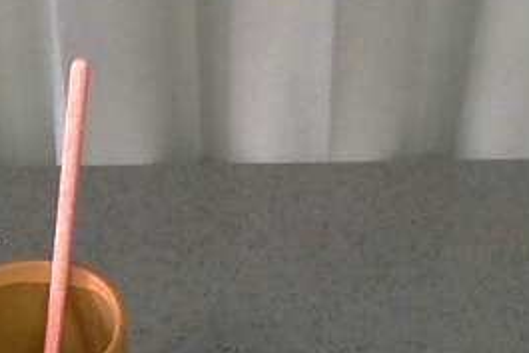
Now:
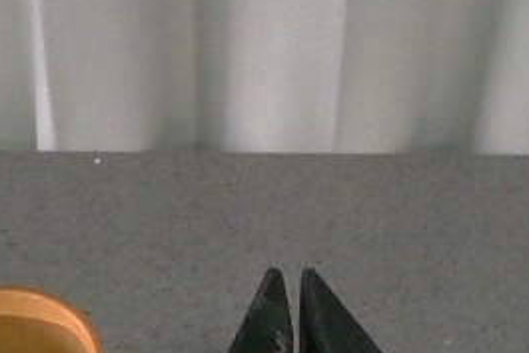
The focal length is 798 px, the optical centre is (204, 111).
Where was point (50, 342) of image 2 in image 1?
[81, 306]
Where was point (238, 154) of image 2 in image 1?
[241, 165]
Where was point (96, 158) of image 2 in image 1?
[111, 170]
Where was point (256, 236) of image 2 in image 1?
[258, 234]
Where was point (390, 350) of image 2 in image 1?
[379, 329]
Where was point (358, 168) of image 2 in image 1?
[351, 173]
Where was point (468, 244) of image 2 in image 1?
[450, 237]
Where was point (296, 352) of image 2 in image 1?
on the gripper
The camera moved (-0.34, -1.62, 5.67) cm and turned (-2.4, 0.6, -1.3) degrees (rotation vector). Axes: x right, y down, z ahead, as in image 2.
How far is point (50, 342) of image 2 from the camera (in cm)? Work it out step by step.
Same point in image 1: (81, 306)
Lens distortion: small
With the camera's turn undone = (81, 306) rotated by (2.4, -0.6, 1.3) degrees = (70, 268)
Shift in y = 268 - 342 = -74 px
Pixels from centre = 268 - 111 = 157 px
Depth = (focal length * move down - pixels from centre * move ahead) / shift = (798 * (-1.62) - 157 * 5.67) / (-74) = (-1292.76 - 890.19) / (-74) = -2182.95 / (-74) = 29.5 cm
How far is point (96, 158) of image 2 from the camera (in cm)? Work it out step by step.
Same point in image 1: (111, 170)
Lens distortion: small
With the camera's turn undone = (111, 170) rotated by (2.4, -0.6, 1.3) degrees = (102, 134)
Shift in y = 134 - 158 = -24 px
Pixels from centre = 134 - 111 = 23 px
Depth = (focal length * move down - pixels from centre * move ahead) / shift = (798 * (-1.62) - 23 * 5.67) / (-24) = (-1292.76 - 130.41) / (-24) = -1423.17 / (-24) = 59.3 cm
